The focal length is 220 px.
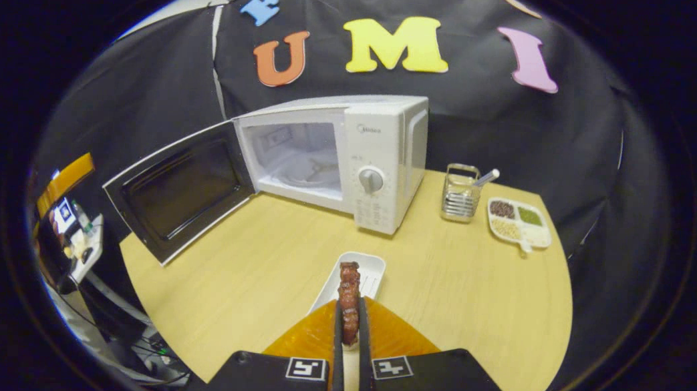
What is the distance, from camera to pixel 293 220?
18.41 inches

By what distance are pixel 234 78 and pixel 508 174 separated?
1265 mm

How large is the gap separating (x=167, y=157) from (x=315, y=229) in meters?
0.376

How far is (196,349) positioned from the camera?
18.0cm

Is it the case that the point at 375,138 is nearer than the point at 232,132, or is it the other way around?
the point at 375,138

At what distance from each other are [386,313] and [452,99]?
2.309 ft

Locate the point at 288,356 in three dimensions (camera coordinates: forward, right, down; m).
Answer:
(0.062, -0.025, 0.076)

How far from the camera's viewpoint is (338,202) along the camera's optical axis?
1.461 ft

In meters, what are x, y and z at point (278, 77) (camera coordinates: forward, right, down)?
(0.738, -0.285, -0.577)

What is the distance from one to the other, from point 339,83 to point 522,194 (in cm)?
74.8

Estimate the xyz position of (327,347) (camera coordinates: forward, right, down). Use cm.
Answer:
(7.2, -0.9, 7.7)

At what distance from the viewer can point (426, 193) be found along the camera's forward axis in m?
0.525

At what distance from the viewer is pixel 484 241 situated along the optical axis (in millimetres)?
355

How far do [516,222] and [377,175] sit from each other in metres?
0.358

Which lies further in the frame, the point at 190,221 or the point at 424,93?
the point at 424,93

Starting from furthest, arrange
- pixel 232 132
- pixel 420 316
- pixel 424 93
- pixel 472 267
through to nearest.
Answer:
pixel 424 93, pixel 232 132, pixel 472 267, pixel 420 316

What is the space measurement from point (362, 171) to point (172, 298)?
1.522 ft

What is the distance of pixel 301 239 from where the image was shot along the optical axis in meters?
0.410

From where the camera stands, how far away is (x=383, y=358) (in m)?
0.063

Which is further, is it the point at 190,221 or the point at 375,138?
the point at 190,221

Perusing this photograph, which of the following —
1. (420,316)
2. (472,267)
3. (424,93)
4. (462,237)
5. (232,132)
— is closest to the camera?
(420,316)

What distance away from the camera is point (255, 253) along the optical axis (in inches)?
14.96

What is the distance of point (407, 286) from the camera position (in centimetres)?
29.0
